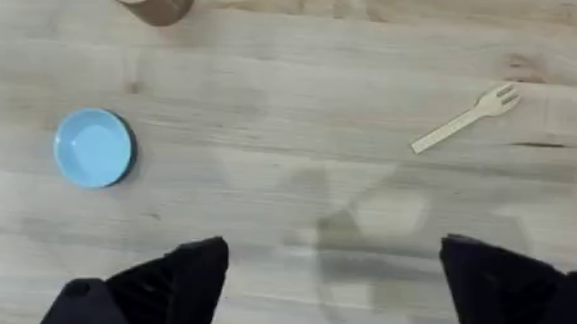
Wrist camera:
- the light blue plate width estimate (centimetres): 7.7
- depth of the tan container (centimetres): 44.8
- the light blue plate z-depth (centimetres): 47.6
